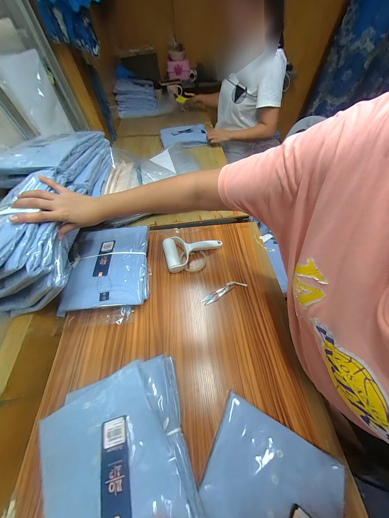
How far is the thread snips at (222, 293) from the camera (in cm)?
47.3
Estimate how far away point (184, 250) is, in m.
0.51
